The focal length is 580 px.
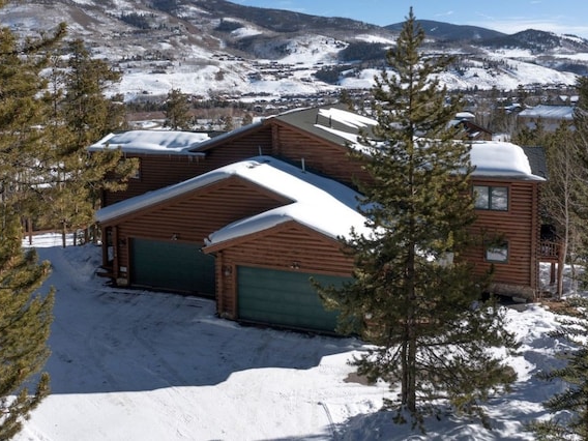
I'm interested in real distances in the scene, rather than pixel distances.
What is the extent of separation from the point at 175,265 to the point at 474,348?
12812 mm

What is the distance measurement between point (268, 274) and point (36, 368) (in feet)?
29.3

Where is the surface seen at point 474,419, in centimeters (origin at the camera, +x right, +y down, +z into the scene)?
(338, 373, 1090)

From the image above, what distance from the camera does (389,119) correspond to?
10.6 metres

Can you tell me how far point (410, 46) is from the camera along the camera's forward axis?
10225 mm

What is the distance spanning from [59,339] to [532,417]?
12485 mm

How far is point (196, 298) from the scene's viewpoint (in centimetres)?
2009

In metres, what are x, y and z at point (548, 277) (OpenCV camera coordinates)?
(11.23, 2.54, 25.69)

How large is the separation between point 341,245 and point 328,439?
590 cm

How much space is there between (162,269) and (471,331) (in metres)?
13.3

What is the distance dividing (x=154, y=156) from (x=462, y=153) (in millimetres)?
17227

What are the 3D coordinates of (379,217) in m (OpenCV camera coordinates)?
(1.56, -0.05, 10.67)

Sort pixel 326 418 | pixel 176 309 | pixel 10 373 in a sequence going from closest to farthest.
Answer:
1. pixel 10 373
2. pixel 326 418
3. pixel 176 309

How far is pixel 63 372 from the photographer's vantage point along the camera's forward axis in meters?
14.5

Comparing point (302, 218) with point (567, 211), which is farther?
point (567, 211)

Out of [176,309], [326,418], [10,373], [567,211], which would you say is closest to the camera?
[10,373]

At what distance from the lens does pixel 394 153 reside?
1064cm

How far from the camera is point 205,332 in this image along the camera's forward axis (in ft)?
56.4

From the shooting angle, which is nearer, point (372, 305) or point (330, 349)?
point (372, 305)

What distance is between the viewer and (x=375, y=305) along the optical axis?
423 inches

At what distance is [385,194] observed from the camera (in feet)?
34.8

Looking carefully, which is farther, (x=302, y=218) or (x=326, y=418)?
(x=302, y=218)

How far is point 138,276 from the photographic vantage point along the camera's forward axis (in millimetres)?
21463
